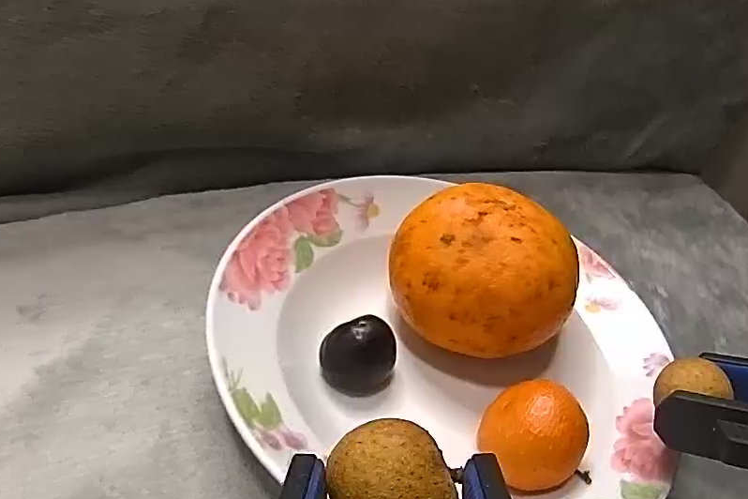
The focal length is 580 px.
<question>If the dark plum were stacked directly on top of the big orange located at x=482, y=266, which way would the dark plum have to shift sideways in the image: right or left?</question>
<answer>right</answer>
<question>Measuring horizontal pixel position from the image's left edge, is the dark plum farther from that edge than the big orange located at x=482, y=266?</question>
<answer>no</answer>
